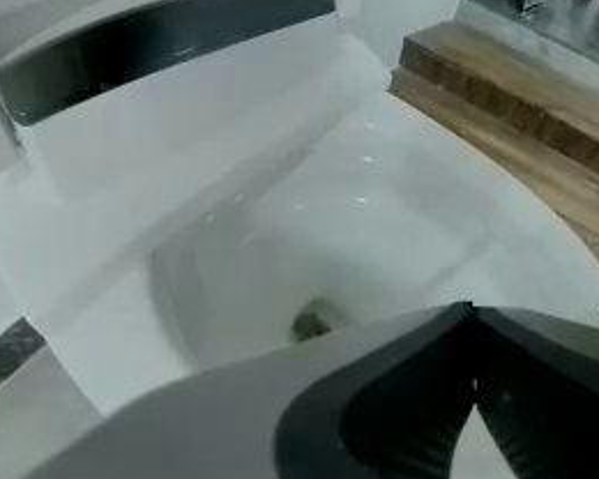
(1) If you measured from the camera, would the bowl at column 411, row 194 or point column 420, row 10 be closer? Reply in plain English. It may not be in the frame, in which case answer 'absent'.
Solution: That's the bowl at column 411, row 194.
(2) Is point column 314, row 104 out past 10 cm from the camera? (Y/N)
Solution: Y.
